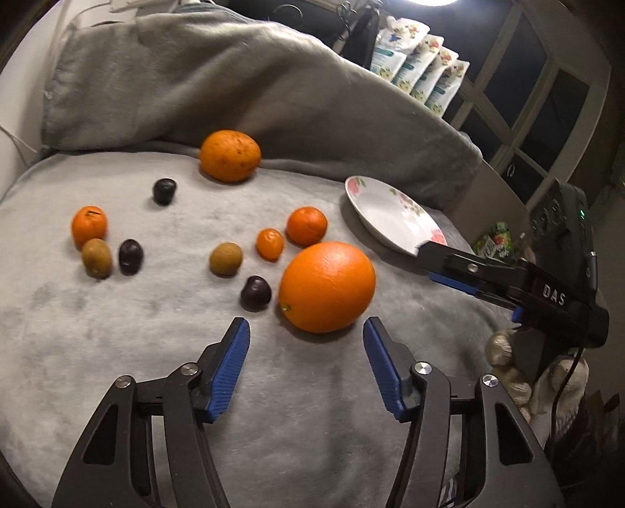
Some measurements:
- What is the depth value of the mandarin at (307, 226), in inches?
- The mandarin at (307, 226) sits about 8.9 inches away.
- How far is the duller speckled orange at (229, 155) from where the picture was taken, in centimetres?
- About 23.8 centimetres from the camera.
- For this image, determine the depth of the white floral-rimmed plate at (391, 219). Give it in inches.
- About 14.0 inches.
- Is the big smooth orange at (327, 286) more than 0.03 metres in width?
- Yes.
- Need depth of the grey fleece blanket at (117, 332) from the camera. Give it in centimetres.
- Roughly 11.4 centimetres.
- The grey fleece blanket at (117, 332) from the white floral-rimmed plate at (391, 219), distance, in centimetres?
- Close to 36.5 centimetres.
